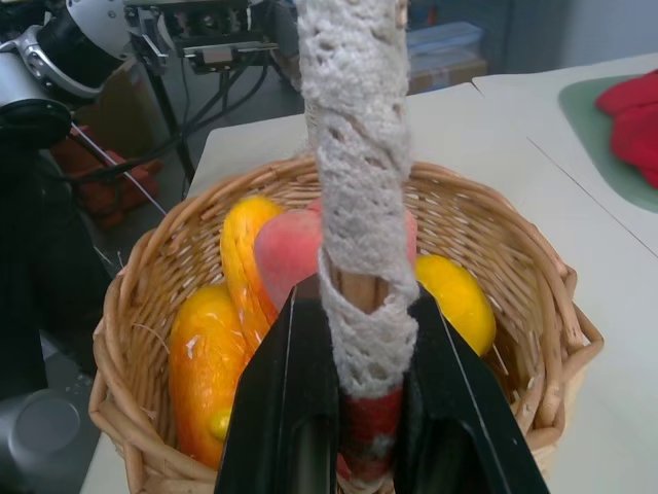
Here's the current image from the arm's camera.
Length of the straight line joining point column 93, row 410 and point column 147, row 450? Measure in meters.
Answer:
About 0.031 meters.
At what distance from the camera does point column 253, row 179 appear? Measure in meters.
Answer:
About 0.243 meters.
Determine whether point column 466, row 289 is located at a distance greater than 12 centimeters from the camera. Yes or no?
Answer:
Yes.
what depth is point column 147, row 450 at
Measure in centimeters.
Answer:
About 13.2 centimeters.
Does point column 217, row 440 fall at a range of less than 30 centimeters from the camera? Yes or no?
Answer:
Yes.
